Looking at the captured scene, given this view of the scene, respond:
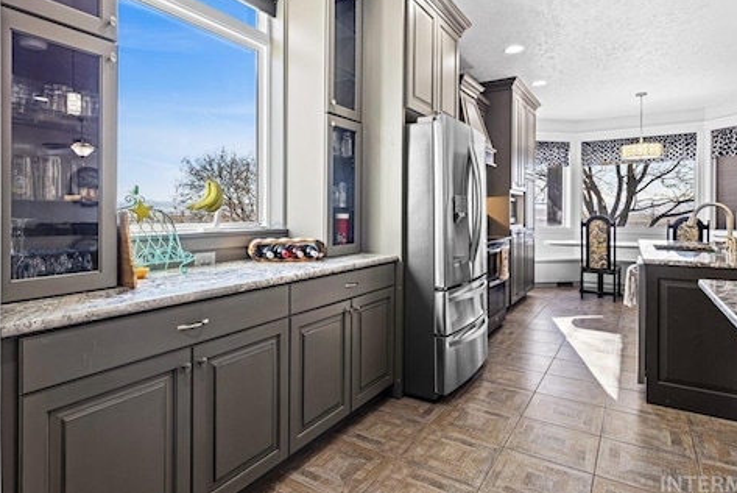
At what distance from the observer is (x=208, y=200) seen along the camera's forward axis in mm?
2374

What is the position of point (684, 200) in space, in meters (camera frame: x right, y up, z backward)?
(4.78, 0.70, -7.14)

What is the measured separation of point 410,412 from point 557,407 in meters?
0.90

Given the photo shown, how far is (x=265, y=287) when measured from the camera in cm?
188

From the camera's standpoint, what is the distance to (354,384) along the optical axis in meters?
2.52

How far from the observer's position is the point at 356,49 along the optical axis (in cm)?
297

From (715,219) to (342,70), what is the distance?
639 cm

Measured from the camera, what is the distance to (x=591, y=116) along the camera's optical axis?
24.0ft

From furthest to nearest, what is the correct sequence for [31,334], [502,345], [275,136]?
[502,345]
[275,136]
[31,334]

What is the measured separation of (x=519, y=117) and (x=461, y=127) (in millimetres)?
3051

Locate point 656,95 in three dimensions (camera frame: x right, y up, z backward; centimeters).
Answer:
(380, 199, -618)

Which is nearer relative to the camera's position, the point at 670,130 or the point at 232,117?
the point at 232,117

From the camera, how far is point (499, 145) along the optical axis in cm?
545

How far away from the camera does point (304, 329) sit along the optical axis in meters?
2.13

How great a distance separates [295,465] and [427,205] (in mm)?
1593

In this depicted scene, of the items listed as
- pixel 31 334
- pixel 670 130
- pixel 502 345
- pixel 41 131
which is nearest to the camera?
pixel 31 334

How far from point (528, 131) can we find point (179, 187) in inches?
195

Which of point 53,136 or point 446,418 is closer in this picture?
point 53,136

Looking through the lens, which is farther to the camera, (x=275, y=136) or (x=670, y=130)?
(x=670, y=130)

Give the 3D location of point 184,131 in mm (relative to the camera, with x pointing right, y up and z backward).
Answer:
(-983, 612, -2418)

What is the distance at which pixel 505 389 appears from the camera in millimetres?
3153

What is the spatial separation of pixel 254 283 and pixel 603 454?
189 centimetres

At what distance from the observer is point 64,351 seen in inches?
47.5
